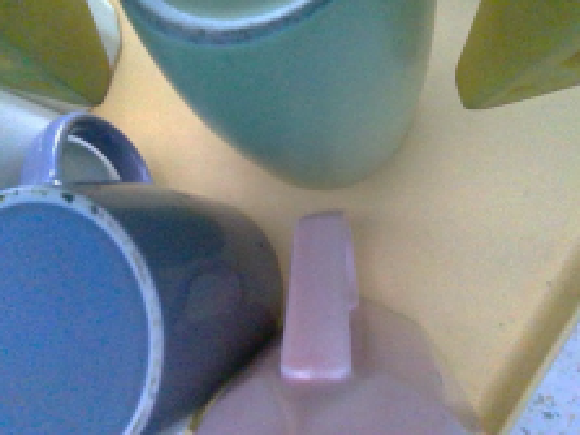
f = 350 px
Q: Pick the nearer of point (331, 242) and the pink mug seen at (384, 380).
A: pink mug seen at (384, 380)
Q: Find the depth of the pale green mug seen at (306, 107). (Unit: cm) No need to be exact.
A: 8
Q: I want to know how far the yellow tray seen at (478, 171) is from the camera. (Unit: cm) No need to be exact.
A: 14
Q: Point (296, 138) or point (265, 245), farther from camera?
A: point (265, 245)
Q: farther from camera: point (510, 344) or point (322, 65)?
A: point (510, 344)
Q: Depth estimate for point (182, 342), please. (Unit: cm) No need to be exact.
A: 8
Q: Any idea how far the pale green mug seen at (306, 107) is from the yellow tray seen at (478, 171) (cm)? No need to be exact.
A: 10
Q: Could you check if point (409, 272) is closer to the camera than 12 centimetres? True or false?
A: False.
